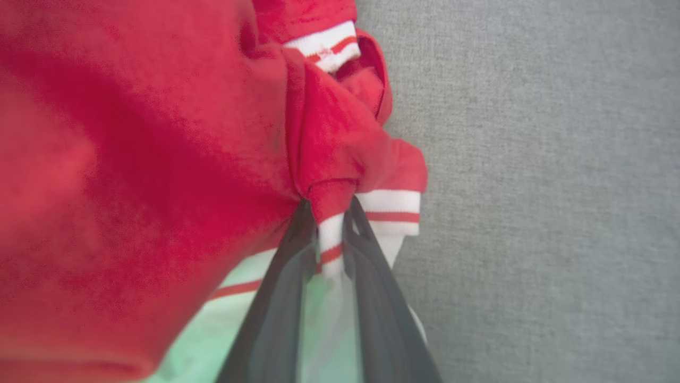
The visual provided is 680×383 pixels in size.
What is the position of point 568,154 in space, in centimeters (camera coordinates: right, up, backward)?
(9.8, 1.2, -10.7)

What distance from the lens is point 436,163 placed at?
0.11 metres

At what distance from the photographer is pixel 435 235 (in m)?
0.10

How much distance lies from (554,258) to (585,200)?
2.8cm

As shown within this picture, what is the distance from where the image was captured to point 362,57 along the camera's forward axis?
107 millimetres

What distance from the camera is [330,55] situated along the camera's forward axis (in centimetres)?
10.2

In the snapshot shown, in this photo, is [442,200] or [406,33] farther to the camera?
[406,33]

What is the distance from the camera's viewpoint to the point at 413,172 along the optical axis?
10.3cm

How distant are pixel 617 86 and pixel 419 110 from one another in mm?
95

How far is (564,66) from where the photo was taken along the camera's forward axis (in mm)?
118

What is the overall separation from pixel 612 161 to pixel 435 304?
0.320ft

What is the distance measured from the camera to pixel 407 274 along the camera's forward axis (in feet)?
0.33

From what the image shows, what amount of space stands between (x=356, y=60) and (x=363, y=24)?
0.04 m

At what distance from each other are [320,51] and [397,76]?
0.04 meters

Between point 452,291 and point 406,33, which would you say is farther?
point 406,33

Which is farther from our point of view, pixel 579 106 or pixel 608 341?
pixel 579 106

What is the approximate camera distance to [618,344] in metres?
0.09

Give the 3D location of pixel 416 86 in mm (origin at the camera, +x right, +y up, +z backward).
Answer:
(36, 44, -120)

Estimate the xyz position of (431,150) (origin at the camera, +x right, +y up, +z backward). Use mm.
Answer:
(40, 14, -111)

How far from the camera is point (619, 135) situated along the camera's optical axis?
107 millimetres

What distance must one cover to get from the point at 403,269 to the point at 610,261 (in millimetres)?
82
